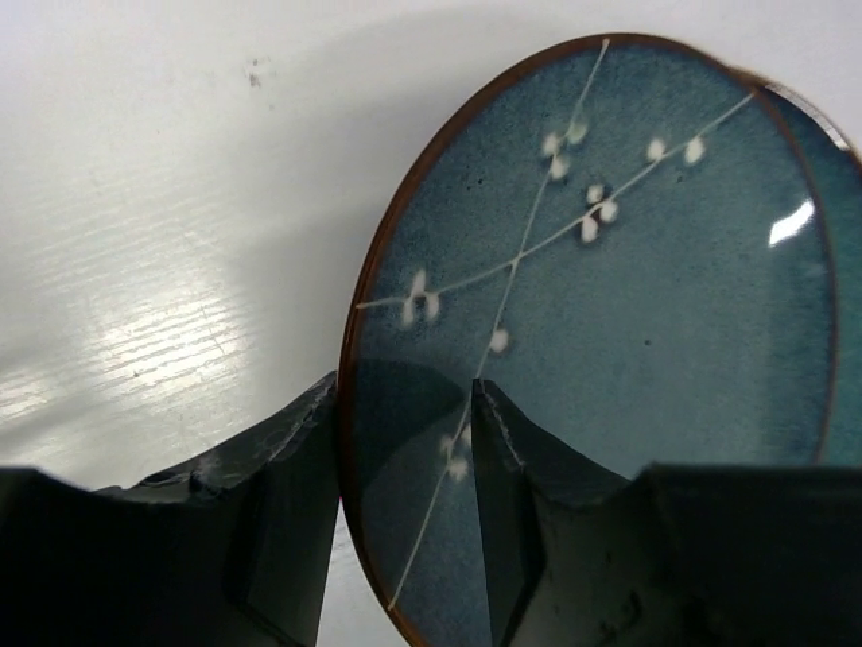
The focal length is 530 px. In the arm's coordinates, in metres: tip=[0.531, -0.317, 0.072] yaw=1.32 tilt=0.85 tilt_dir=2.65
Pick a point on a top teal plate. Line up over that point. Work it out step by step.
Top teal plate: pixel (606, 297)
Spot straight below the gripper: (401, 381)
Error right in the image ≈ 0.078 m
Error up in the image ≈ 0.026 m
Image right, in the arm's axes = (cos(yaw), sin(yaw)) = (cos(1.32), sin(1.32)) = (0.248, 0.969)
Image up, in the arm's axes = (-sin(yaw), cos(yaw)) = (-0.969, 0.248)
Move = error right * image right + error up * image up = 0.078 * (0.248, 0.969) + 0.026 * (-0.969, 0.248) = (-0.006, 0.082) m
Target = tip + move = (0.531, -0.317) + (-0.006, 0.082) = (0.525, -0.235) m
Length of the move = sqrt((-0.006)^2 + 0.082^2) = 0.082 m
Already lined up (within 0.02 m)? 0.082 >= 0.02, so no
